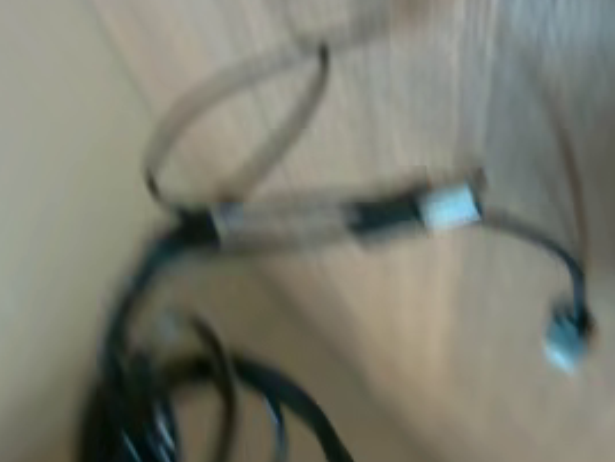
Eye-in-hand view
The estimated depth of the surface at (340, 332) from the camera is 71.9 cm.
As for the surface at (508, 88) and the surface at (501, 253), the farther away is the surface at (501, 253).
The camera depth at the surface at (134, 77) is 67.8 cm.
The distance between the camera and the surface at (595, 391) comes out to 29.2 cm.
